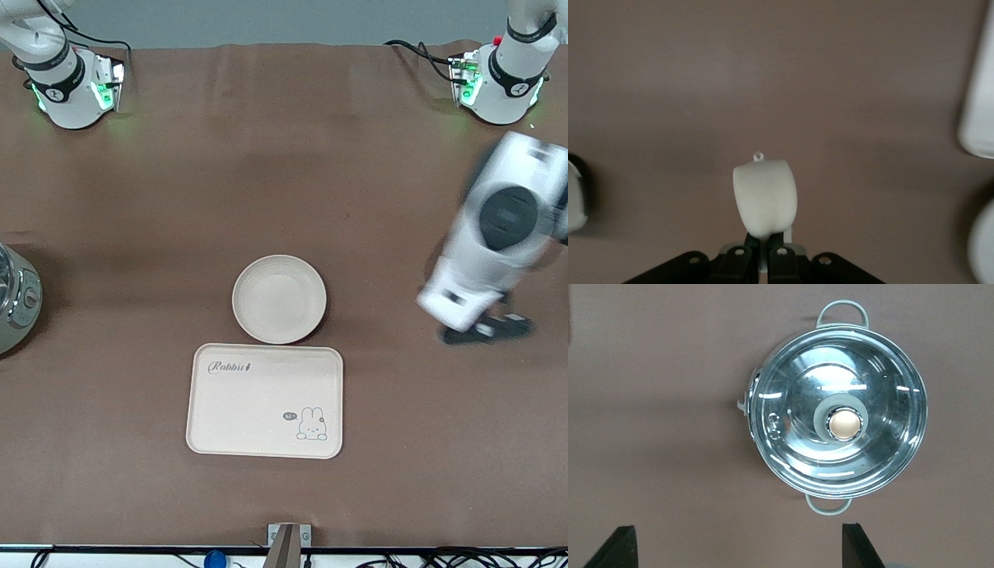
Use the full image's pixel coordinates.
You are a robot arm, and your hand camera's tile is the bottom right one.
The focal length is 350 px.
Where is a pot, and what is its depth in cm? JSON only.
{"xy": [839, 424], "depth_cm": 43.1}
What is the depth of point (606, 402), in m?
0.63
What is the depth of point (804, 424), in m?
0.57
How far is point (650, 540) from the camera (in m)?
0.67
